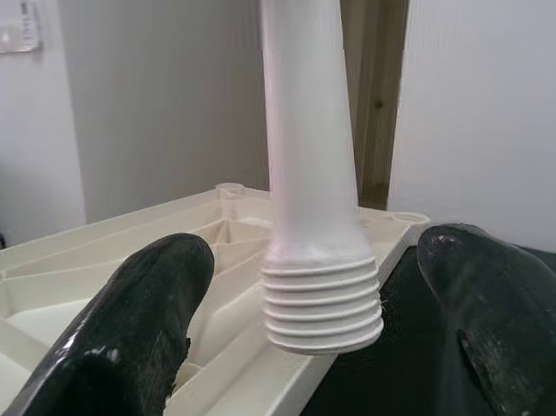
1. Say the depth of point (501, 365).
6.7 cm
2. Depth reading at point (401, 120)?
61.8 cm
3. which is deeper point (255, 407) or point (527, 268)
point (255, 407)
4. Find which of point (389, 227) and point (165, 373) lies farther from the camera.
point (389, 227)
5. At what distance from the camera does point (494, 272) appear?
7.2 cm
6. Estimate the real-world distance between point (401, 120) and point (255, 407).
54.2 cm
